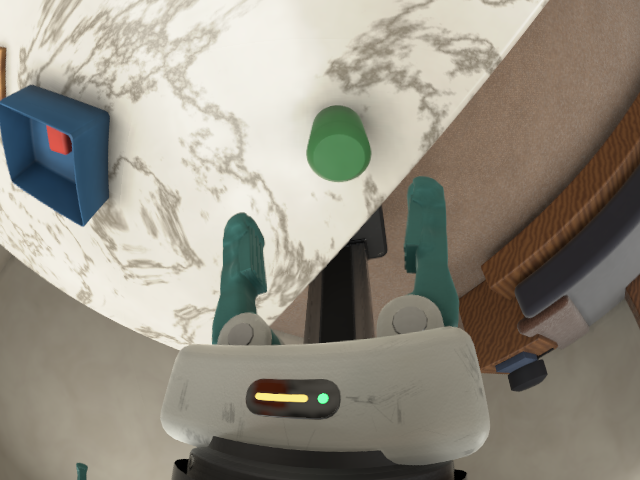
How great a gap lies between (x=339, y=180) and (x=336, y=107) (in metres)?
0.07

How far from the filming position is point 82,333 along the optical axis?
3.933 feet

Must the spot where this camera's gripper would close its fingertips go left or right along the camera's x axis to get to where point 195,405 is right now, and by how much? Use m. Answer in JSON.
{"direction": "left", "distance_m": 0.032}

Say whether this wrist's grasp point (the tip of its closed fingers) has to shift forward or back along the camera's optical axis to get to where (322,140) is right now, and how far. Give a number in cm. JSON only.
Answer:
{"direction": "forward", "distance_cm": 3.1}

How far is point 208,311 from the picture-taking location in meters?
0.43

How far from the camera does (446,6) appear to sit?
12.1cm

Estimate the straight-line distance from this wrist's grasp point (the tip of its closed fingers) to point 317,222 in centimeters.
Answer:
15.6

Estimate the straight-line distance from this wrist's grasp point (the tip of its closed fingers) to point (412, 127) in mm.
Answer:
136

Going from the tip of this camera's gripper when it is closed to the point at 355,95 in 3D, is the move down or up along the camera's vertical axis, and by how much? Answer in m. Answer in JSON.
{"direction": "up", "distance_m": 0.103}

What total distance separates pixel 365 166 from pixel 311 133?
0.04m

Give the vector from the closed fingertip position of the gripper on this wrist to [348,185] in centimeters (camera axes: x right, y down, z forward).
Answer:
(2.3, -3.9, 12.2)

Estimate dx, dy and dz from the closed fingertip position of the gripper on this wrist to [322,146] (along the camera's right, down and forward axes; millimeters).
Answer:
(-3, -46, 34)

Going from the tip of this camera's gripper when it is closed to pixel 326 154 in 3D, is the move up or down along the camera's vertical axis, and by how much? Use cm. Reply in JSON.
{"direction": "up", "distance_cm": 4.2}

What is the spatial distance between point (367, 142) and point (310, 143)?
37 mm

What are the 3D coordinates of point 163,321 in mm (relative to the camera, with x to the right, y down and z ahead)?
(-362, 188, 496)

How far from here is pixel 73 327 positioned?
3.849 feet

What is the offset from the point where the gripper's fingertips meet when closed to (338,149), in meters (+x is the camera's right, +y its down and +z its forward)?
(0.007, -0.044, 0.035)

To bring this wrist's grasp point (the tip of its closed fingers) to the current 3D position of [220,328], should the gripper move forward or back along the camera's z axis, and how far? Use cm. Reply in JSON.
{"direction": "back", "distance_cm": 4.3}

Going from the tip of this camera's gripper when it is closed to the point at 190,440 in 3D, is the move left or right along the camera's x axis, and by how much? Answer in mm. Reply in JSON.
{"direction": "left", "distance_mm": 33}

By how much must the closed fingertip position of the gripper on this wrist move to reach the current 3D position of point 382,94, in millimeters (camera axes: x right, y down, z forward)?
(46, -104, 59)
